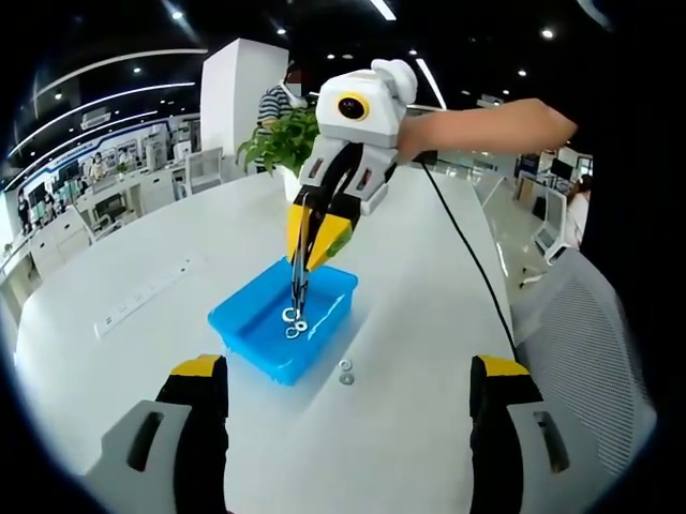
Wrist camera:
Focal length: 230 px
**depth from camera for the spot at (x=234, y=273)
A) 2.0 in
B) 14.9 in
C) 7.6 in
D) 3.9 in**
B

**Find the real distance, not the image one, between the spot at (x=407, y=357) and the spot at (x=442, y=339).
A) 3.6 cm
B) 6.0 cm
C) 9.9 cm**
B

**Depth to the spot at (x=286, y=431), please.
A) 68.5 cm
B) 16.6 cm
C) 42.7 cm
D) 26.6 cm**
B

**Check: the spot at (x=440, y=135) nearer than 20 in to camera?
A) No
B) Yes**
B

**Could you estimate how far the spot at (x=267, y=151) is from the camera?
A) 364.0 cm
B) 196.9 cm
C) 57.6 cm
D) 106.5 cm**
C

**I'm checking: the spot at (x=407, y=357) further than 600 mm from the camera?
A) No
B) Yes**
A

